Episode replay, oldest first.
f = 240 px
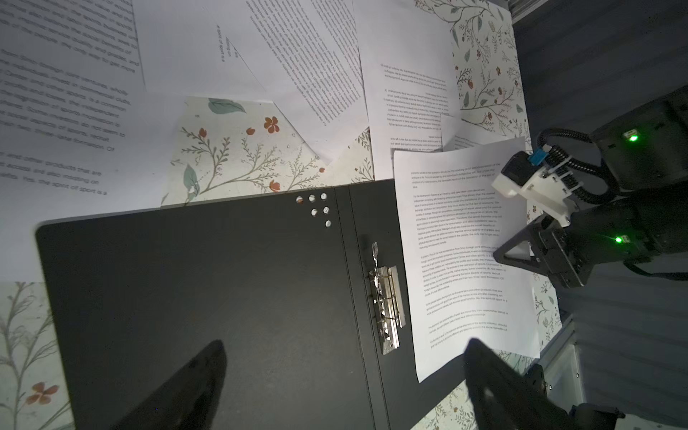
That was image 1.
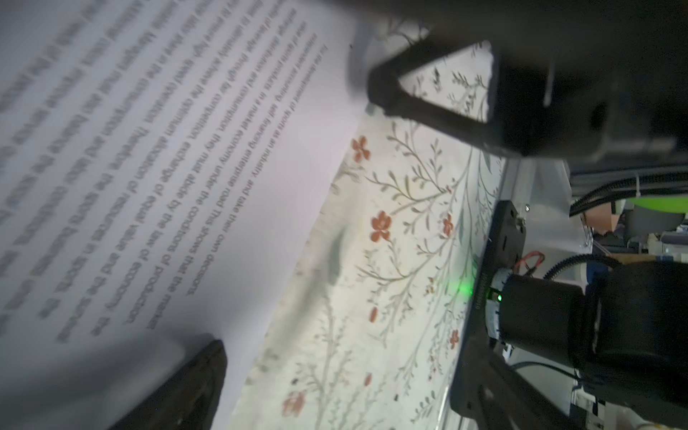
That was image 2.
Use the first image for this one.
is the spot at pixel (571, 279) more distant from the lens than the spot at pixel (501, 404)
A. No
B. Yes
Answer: B
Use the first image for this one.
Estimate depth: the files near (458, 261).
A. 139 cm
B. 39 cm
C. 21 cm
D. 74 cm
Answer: B
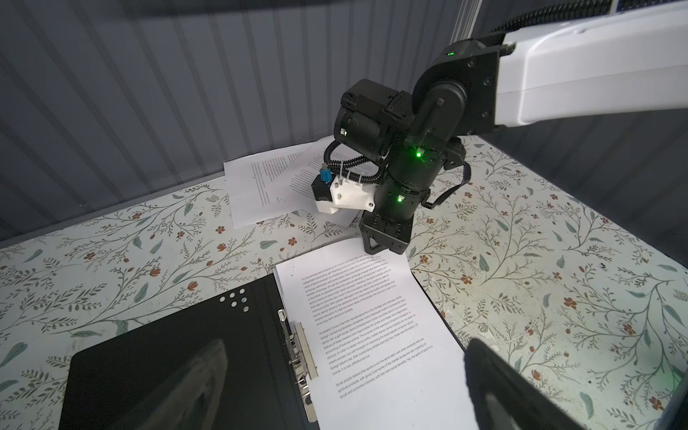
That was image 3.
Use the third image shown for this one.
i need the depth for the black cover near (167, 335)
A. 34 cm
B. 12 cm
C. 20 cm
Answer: A
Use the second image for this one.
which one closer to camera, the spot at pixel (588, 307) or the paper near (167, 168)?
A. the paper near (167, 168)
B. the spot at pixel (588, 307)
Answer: A
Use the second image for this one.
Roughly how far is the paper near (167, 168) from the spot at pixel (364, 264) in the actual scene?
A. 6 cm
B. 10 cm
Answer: B
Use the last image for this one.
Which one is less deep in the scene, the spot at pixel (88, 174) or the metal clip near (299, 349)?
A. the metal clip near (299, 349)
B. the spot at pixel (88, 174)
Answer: A
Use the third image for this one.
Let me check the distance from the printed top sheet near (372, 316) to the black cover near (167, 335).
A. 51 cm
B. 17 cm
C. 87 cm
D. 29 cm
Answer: D
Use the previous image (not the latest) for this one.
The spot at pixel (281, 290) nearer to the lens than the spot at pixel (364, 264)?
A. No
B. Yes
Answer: B
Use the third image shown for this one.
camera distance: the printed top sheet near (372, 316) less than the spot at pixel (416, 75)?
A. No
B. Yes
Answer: B
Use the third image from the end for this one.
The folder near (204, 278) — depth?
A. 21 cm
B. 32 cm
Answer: A
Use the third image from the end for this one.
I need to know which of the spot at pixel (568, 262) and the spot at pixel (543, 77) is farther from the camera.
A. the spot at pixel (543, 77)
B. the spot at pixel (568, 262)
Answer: A
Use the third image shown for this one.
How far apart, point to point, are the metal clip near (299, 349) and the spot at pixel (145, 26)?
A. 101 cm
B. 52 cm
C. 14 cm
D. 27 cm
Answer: B
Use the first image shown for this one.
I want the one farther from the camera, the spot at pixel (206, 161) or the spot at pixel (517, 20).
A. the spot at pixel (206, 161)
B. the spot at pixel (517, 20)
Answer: B
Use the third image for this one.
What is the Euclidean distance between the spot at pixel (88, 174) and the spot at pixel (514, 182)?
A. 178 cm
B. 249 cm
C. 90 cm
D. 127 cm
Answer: C
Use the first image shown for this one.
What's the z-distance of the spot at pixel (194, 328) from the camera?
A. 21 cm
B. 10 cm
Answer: A
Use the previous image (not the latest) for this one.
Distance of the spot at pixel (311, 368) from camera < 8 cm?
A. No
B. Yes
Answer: A
